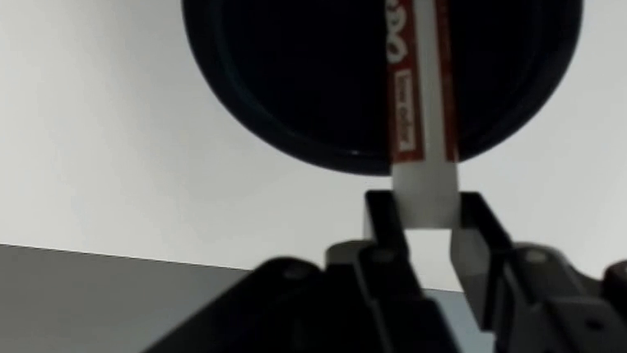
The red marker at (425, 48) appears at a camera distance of 15.9 cm.
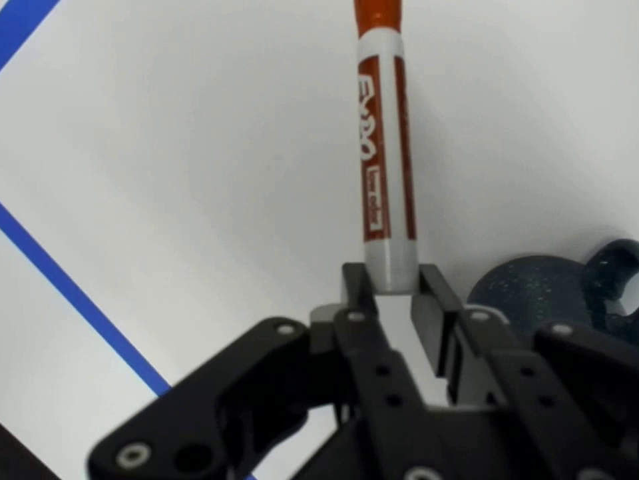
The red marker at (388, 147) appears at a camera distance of 16.0 cm.
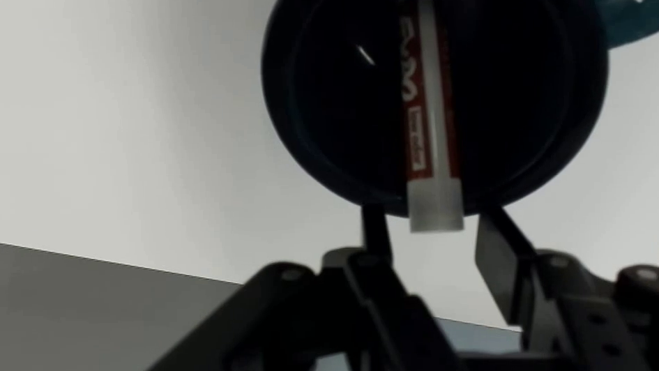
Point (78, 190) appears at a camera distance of 34.3 cm.
